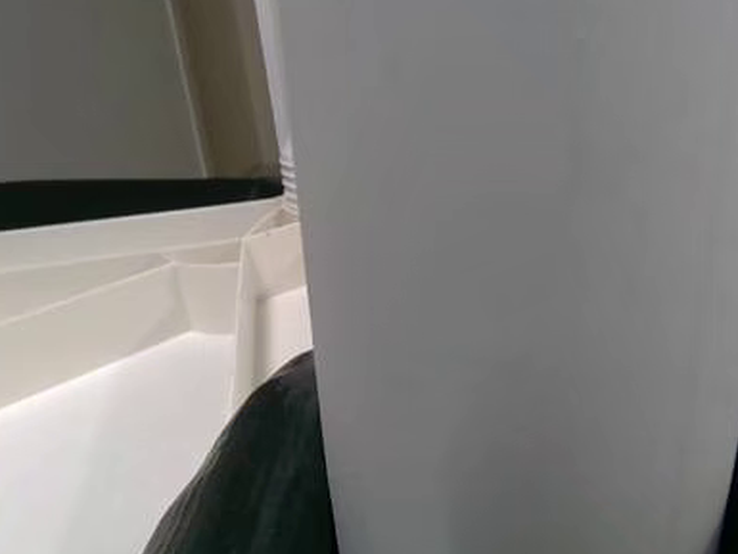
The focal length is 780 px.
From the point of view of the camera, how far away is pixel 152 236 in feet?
1.272

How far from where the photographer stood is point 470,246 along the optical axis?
0.174ft

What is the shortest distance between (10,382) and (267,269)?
116 mm

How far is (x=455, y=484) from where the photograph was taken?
0.057 meters

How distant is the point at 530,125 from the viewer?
0.052 meters

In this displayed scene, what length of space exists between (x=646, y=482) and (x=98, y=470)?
0.248m

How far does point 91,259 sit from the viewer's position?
0.375m

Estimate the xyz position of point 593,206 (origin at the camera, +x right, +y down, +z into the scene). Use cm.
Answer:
(1.5, -0.5, 5.2)

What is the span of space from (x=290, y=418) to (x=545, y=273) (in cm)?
2.7

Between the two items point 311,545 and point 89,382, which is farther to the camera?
point 89,382

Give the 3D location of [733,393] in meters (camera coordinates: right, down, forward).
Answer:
(0.027, 0.009, 0.056)

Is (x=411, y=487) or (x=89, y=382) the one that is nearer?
(x=411, y=487)

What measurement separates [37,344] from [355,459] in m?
0.306

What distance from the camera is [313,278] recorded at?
0.192 ft

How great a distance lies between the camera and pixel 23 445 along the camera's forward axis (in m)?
0.289

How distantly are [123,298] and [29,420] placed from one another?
0.235 ft

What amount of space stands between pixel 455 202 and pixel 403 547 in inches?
1.10

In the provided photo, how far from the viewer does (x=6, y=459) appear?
28.1 centimetres

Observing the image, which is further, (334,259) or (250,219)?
(250,219)

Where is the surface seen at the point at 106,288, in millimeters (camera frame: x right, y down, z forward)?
(-116, 5, 353)

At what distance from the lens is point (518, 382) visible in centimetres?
5.4
